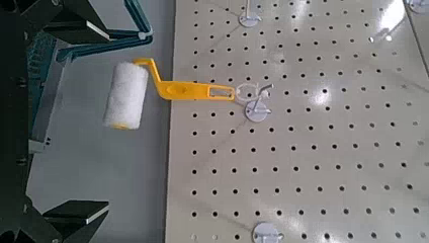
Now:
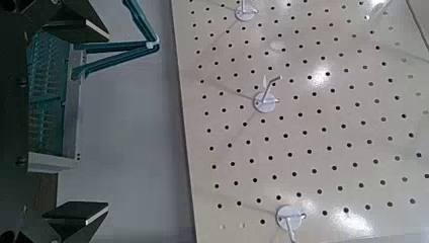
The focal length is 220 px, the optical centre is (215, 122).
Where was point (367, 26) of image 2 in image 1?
[370, 48]
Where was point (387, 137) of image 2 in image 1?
[378, 163]
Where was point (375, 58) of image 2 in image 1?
[375, 81]
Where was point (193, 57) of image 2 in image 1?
[190, 56]
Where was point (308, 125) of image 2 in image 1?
[298, 140]
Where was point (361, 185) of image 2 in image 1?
[346, 211]
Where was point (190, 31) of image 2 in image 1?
[191, 31]
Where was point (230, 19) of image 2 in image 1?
[232, 24]
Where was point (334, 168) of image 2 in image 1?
[319, 189]
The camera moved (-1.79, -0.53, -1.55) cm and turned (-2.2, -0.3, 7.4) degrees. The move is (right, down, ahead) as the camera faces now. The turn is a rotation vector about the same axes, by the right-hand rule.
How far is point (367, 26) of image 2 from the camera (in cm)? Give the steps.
Match in image 1: (370, 48)
Lens distortion: small
With the camera's turn undone = (370, 48) rotated by (2.2, 0.3, -7.4) degrees = (363, 18)
Shift in y = 18 − 26 = -8 px, too small to triangulate
Depth ≈ 35.8 cm
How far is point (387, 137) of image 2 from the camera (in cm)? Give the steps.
Match in image 1: (378, 163)
Lens distortion: small
With the camera's turn undone = (378, 163) rotated by (2.2, 0.3, -7.4) degrees = (382, 133)
Shift in x = 382 − 387 = -5 px, too small to triangulate
Depth ≈ 31.4 cm
